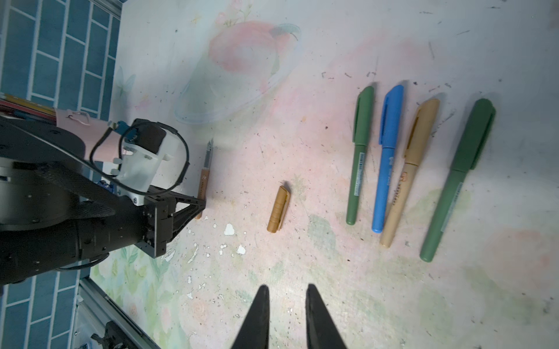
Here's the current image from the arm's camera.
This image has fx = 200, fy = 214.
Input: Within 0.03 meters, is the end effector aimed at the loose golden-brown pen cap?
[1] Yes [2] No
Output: [2]
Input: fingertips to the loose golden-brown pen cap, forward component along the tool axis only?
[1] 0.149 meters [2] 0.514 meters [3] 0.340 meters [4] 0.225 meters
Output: [1]
